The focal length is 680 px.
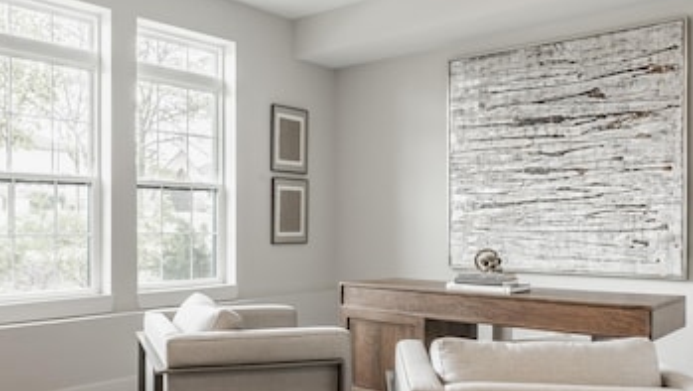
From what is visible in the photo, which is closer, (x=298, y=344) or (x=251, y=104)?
(x=298, y=344)

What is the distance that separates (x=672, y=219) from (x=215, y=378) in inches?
125

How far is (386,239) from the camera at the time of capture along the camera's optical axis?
587cm

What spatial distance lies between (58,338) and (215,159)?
188 cm

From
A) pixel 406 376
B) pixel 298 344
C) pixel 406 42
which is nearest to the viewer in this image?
pixel 406 376

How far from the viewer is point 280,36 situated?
18.8ft

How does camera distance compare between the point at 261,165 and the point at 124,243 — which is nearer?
the point at 124,243

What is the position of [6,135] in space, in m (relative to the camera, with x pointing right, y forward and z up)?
(-2.02, 3.97, 0.35)

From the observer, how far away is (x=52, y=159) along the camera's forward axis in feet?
13.7

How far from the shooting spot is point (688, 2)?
14.7 ft

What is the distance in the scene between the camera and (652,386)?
197 centimetres

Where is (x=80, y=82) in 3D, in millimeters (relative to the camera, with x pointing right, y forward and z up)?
(-1720, 4364, 725)

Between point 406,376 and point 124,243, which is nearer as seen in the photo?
point 406,376

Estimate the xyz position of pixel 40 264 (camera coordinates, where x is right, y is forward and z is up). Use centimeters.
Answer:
(-190, 409, -43)

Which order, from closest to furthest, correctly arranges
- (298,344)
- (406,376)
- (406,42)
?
(406,376), (298,344), (406,42)

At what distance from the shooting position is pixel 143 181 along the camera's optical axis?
4705mm

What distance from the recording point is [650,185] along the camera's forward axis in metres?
4.49

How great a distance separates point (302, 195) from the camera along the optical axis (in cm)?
587

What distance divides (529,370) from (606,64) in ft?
10.7

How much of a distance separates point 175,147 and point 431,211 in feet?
6.84

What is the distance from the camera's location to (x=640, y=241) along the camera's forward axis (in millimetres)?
4510

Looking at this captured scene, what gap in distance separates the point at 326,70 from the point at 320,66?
0.29 feet

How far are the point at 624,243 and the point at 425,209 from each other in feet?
5.17
